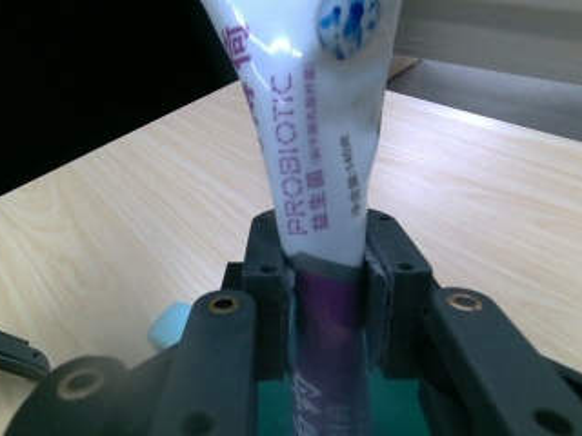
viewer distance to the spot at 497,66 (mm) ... 1373
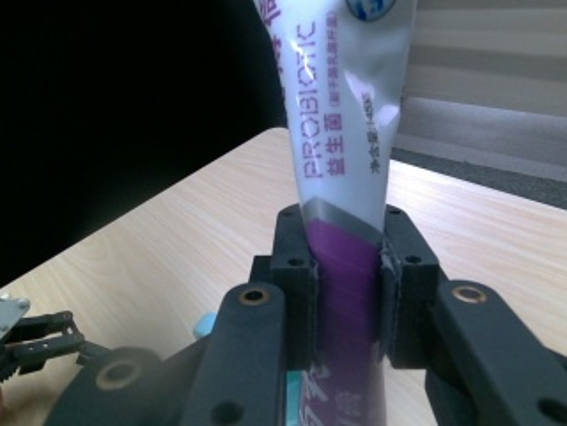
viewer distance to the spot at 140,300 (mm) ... 417
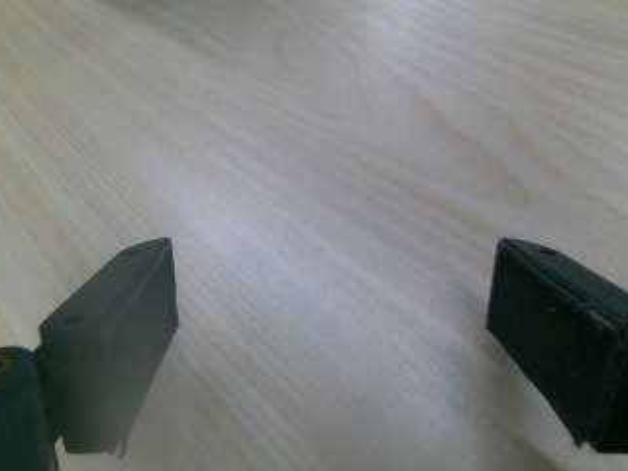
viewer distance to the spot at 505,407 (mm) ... 104
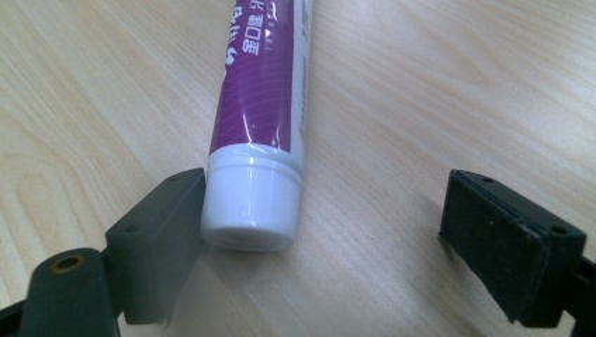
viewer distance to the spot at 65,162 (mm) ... 118
